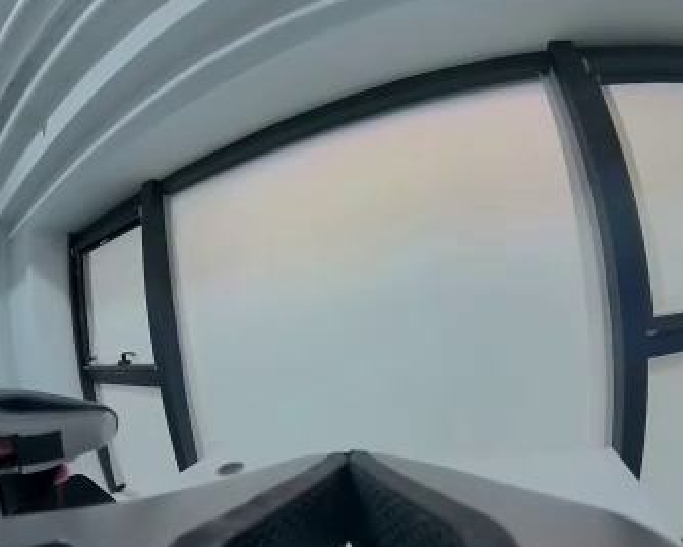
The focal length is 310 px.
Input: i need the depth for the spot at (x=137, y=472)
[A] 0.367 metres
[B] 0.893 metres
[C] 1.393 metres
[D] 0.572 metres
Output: C
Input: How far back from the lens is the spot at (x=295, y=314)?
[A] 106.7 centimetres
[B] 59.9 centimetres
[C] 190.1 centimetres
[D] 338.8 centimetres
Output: A
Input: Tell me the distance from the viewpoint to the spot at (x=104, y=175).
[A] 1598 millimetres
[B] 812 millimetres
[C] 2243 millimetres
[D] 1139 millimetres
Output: D
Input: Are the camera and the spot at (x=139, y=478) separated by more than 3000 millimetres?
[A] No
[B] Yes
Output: A
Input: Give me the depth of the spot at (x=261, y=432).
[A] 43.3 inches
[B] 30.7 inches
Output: A
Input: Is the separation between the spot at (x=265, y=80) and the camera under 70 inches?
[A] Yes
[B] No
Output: A
